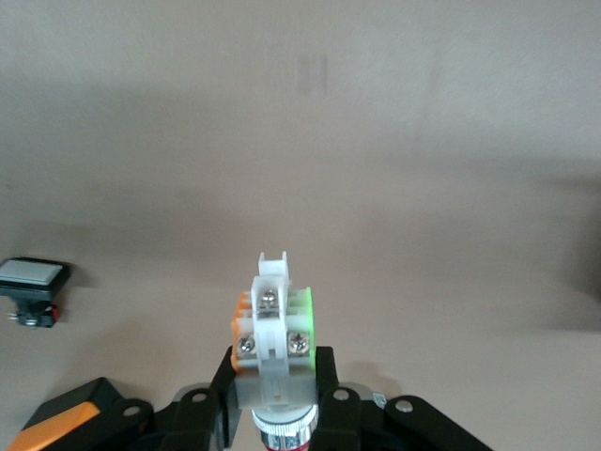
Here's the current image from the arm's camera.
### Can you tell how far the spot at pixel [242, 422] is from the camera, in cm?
Around 40.1 centimeters

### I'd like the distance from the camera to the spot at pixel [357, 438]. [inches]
Around 3.6 inches

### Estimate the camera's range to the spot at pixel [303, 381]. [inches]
Around 5.1 inches

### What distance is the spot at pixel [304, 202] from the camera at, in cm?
Around 31.1 centimeters

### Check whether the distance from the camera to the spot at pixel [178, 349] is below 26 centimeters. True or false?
False

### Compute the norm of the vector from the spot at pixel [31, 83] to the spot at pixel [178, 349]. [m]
Around 0.253 meters

